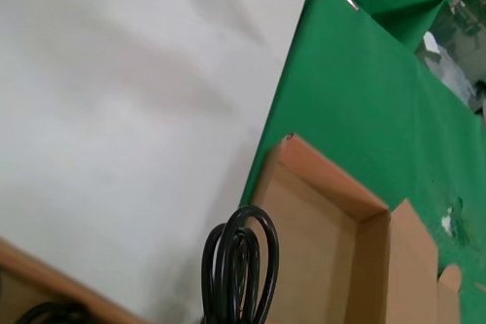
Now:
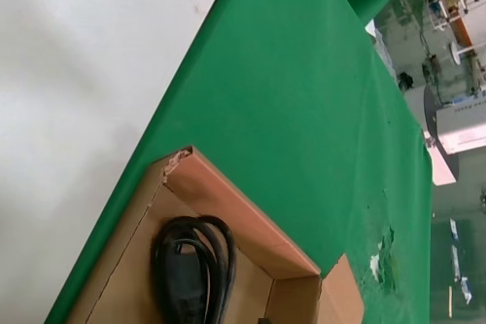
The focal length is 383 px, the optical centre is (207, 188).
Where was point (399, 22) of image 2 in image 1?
[465, 34]
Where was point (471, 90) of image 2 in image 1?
out of view
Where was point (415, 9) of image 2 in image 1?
[481, 17]
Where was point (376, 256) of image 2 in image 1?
[447, 217]
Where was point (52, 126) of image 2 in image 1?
[219, 132]
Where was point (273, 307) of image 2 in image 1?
[360, 242]
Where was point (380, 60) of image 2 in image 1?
[426, 71]
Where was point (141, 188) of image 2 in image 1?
[268, 161]
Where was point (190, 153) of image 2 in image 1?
[292, 136]
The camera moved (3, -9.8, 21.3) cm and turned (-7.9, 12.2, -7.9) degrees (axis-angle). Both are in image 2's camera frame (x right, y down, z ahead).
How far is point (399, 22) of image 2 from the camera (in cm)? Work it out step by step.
Match in image 1: (465, 34)
Lens distortion: small
With the camera's turn undone = (465, 34) rotated by (7.9, -12.2, 7.9) degrees = (391, 22)
Parallax in x = 391 - 399 = -8 px, too small to triangulate
Depth: about 379.2 cm
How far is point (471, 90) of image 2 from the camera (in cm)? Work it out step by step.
Match in image 1: out of view, so can't triangulate
Depth: about 573.1 cm
